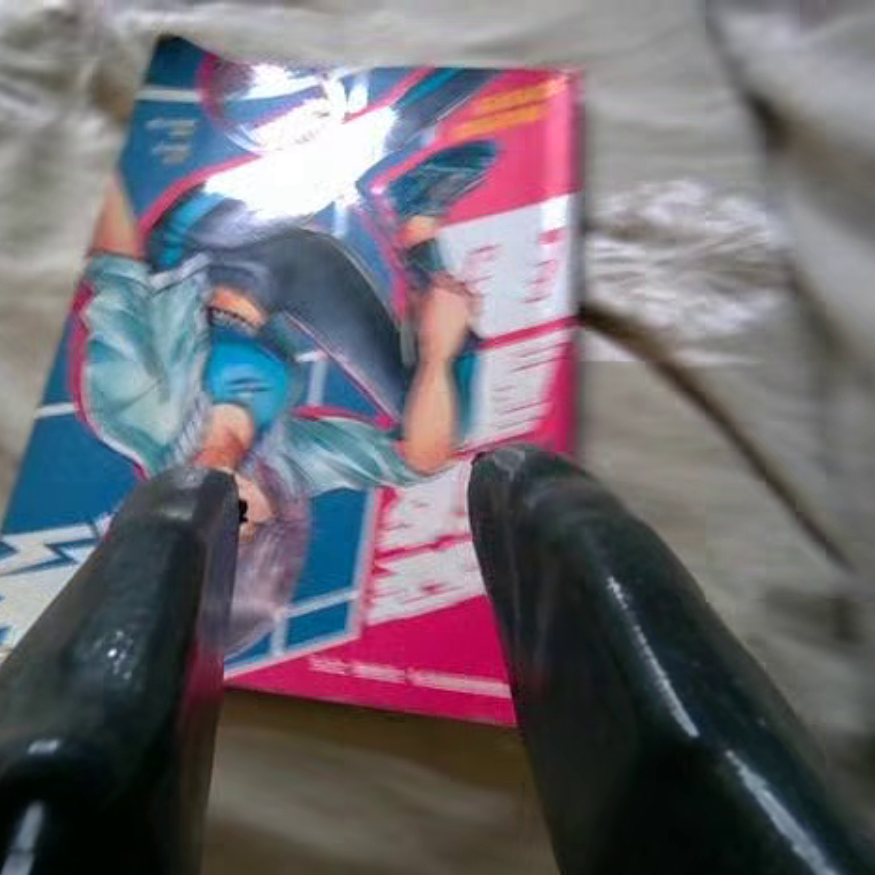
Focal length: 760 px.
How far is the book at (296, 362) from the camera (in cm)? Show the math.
Real size ~ 14.9 cm
Edges: (65, 328), (573, 404)
Apparent size = sqrt((573 - 65)**2 + (404 - 328)**2) = 514 px
Depth = focal length * real size / apparent size = 760 * 14.9 / 514 = 22.0 cm
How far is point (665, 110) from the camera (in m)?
0.24
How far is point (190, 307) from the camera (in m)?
0.22
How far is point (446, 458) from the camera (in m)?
0.20
